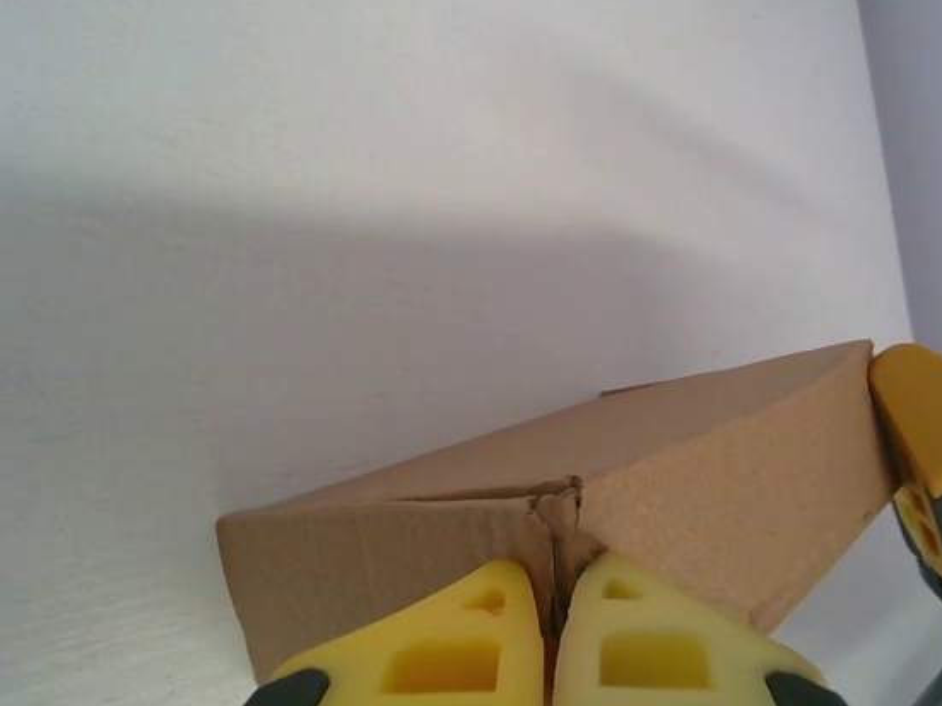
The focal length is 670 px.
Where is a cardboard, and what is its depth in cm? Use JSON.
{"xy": [735, 479], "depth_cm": 12.4}
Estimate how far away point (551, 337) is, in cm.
22.4
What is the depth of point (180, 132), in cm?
14.6
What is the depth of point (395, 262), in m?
0.183
